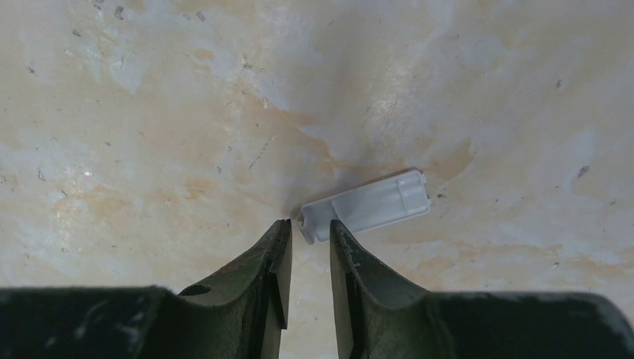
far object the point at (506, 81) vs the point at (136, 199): point at (136, 199)
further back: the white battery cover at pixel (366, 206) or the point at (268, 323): white battery cover at pixel (366, 206)
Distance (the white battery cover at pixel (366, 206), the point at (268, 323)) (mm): 77
